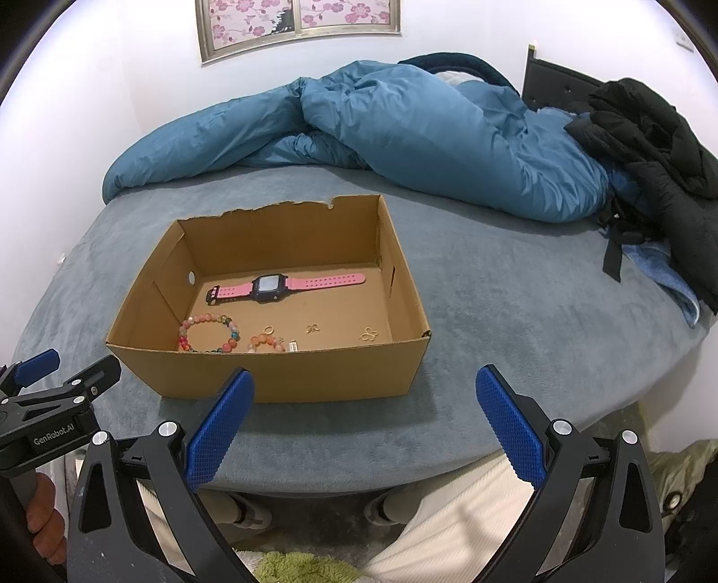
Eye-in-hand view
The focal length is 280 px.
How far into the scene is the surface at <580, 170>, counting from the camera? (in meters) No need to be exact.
0.44 meters
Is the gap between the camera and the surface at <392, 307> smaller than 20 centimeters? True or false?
false
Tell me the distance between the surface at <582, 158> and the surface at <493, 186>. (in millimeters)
304 millimeters
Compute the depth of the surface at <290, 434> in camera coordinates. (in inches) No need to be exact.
9 inches
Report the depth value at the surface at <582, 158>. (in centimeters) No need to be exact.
44 centimeters
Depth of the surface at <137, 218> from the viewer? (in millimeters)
545 millimeters
